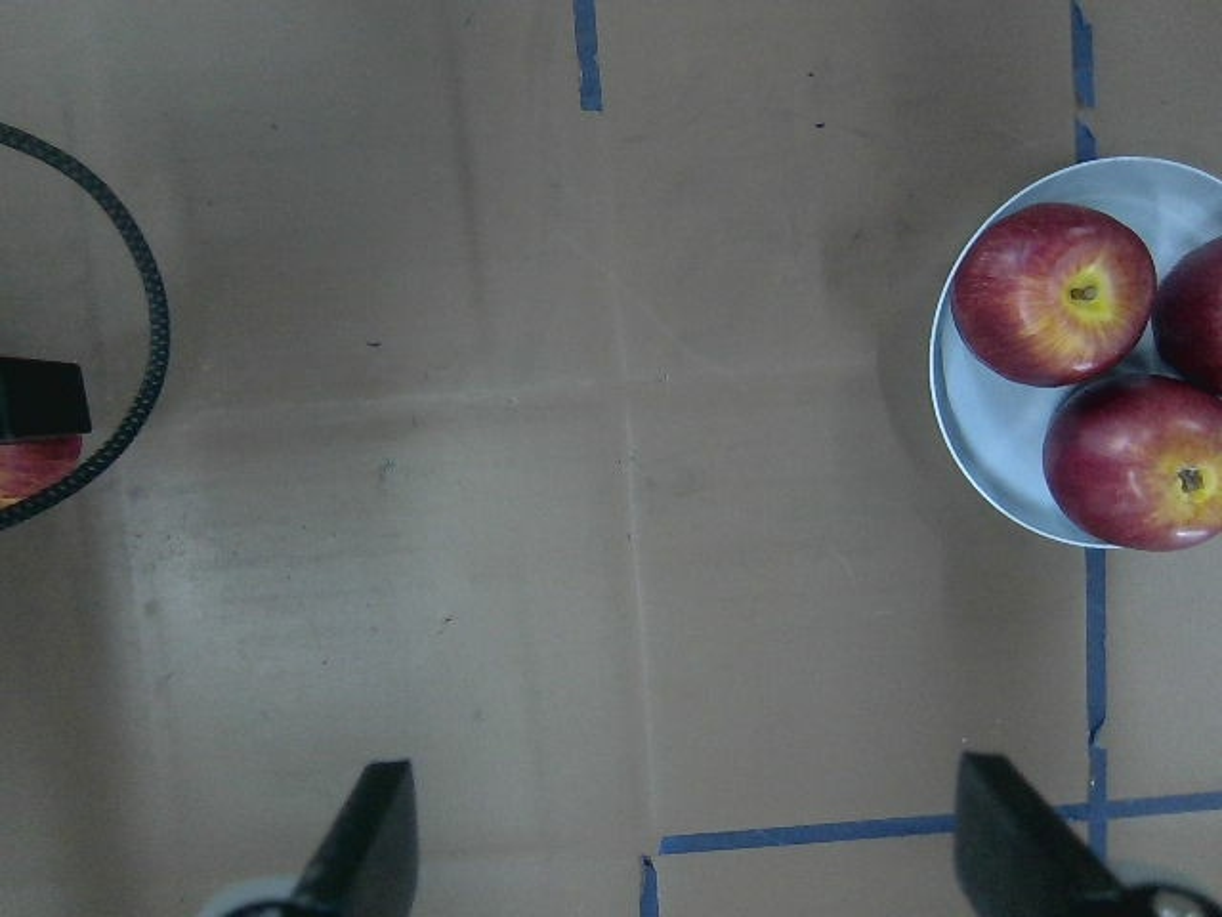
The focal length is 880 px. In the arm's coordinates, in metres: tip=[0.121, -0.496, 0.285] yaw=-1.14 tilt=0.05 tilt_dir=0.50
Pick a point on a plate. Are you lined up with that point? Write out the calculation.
Plate: pixel (995, 419)
Spot straight below the gripper: (644, 551)
Gap right in the picture ≈ 0.168 m
Gap up in the picture ≈ 0.062 m
Picture right, in the arm's axes = (cos(yaw), sin(yaw)) = (cos(-1.14), sin(-1.14)) = (0.418, -0.909)
Picture up, in the arm's axes = (-sin(yaw), cos(yaw)) = (0.909, 0.418)
Move = gap right · picture right + gap up · picture up = 0.168 · (0.418, -0.909) + 0.062 · (0.909, 0.418) = (0.127, -0.127) m
New position = tip + move = (0.121, -0.496) + (0.127, -0.127) = (0.248, -0.623) m
Length of the move = √(0.127² + (-0.127)²) = 0.180 m
Lined up (within 0.02 m)? 0.180 ≥ 0.02, so no
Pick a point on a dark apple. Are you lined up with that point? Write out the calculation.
Dark apple: pixel (1190, 291)
Spot straight below the gripper: (644, 551)
Gap right in the picture ≈ 0.238 m
Gap up in the picture ≈ 0.116 m
Picture right, in the arm's axes = (cos(yaw), sin(yaw)) = (cos(-1.14), sin(-1.14)) = (0.418, -0.909)
Picture up, in the arm's axes = (-sin(yaw), cos(yaw)) = (0.909, 0.418)
Move = gap right · picture right + gap up · picture up = 0.238 · (0.418, -0.909) + 0.116 · (0.909, 0.418) = (0.205, -0.168) m
New position = tip + move = (0.121, -0.496) + (0.205, -0.168) = (0.326, -0.664) m
Length of the move = √(0.205² + (-0.168)²) = 0.265 m
Lined up (within 0.02 m)? 0.265 ≥ 0.02, so no
